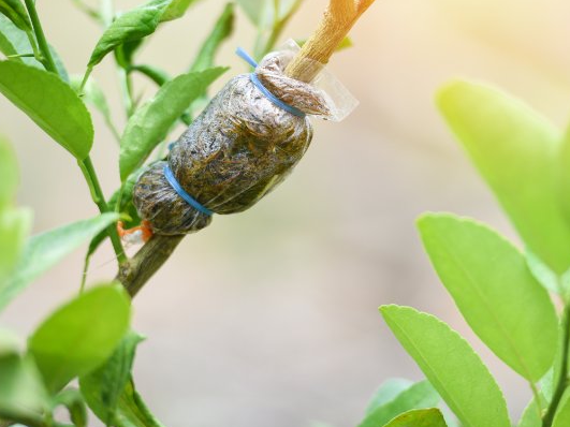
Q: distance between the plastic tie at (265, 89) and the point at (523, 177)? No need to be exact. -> About 146 mm
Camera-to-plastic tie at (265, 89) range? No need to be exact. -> About 516 mm
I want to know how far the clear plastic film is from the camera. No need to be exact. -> About 515 mm
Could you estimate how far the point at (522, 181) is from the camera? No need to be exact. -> About 417 mm
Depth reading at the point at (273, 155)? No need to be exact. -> About 520 mm
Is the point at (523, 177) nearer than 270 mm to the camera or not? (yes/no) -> No
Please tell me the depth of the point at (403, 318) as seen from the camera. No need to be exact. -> About 477 mm
